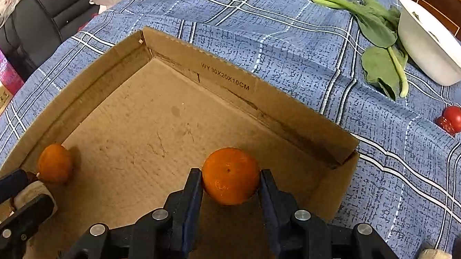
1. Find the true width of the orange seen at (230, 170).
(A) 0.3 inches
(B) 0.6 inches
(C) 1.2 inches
(C)
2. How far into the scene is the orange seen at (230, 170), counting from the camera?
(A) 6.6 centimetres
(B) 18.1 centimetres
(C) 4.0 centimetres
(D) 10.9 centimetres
(D)
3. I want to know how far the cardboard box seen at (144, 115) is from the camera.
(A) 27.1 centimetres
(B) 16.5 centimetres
(B)
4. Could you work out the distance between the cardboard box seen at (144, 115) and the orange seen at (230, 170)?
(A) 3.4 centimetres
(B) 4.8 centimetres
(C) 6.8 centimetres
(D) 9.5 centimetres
(D)
